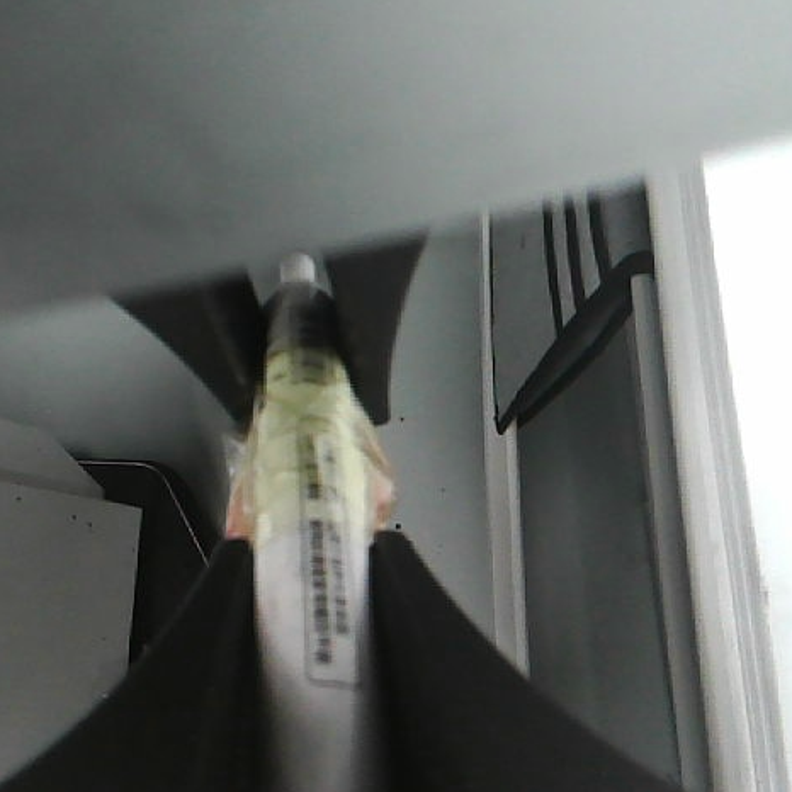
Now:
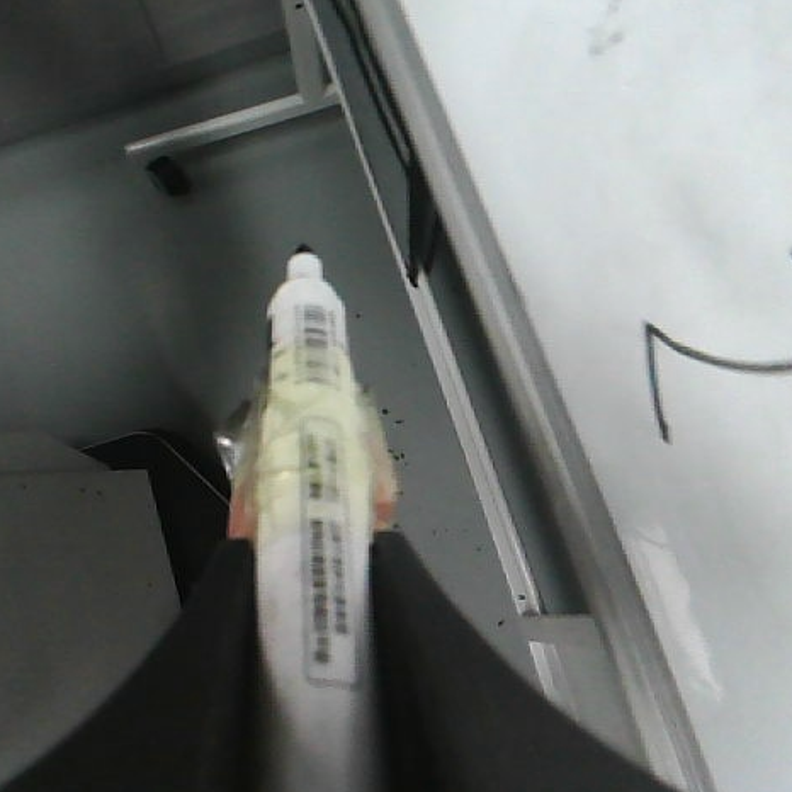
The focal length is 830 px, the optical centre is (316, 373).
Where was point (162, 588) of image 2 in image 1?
[116, 645]
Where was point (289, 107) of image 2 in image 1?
hidden
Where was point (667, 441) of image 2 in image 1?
out of view
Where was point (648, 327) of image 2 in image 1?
out of view
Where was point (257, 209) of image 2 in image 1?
hidden
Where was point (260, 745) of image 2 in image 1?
on the gripper
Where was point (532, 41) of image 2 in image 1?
out of view
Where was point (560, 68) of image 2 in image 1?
out of view
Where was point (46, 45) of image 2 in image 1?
hidden
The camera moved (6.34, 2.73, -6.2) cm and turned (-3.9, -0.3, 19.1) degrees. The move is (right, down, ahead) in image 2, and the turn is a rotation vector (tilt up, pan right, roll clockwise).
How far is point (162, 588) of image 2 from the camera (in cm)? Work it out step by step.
In image 1: (116, 645)
Lens distortion: small
With the camera's turn undone = (116, 645) rotated by (3.9, 0.3, -19.1) degrees = (213, 633)
Parallax in x = 213 - 162 = 51 px
Pixels from centre = 213 - 316 = -103 px
Depth = (focal length * move right - pixels from centre * move ahead) / parallax = (830 * 6.34 - (-103) * (-6.2)) / 51 = (5262.2 - 638.6) / 51 = 4623.6 / 51 = 90.7 cm
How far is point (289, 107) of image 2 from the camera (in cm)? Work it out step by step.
In image 1: hidden, so can't triangulate
Depth: about 126.7 cm
